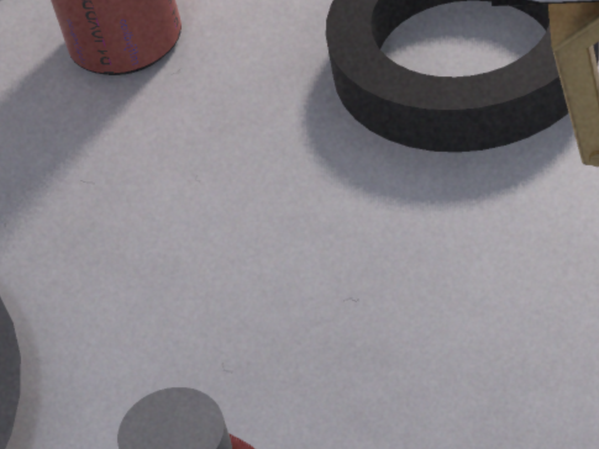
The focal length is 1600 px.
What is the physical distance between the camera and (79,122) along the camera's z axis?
70.2cm

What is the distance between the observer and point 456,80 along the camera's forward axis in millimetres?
649

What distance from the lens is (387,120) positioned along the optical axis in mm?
657

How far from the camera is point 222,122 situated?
2.258ft

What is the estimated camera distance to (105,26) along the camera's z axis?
69.3 cm
